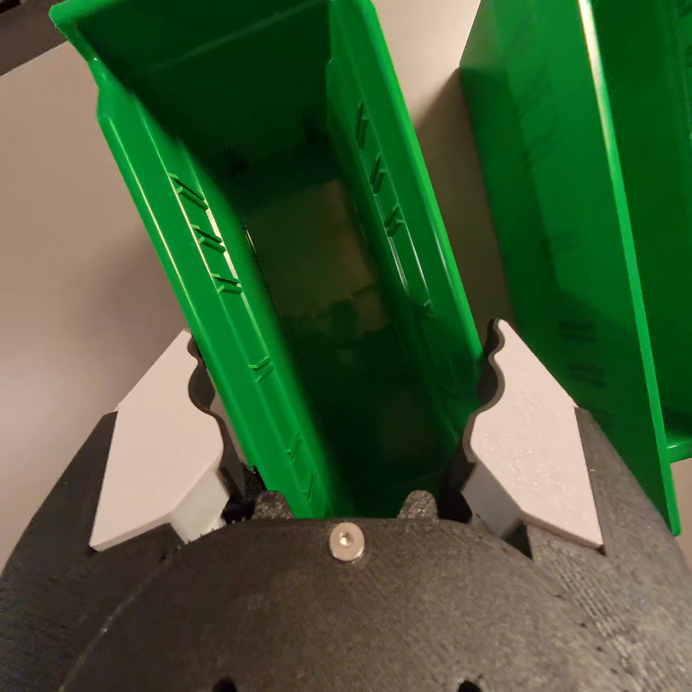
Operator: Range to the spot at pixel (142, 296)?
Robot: About 21 cm
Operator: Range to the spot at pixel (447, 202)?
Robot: About 20 cm
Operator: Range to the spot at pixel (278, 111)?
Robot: About 16 cm
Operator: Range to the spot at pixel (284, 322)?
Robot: About 21 cm
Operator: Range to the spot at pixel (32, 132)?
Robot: About 20 cm
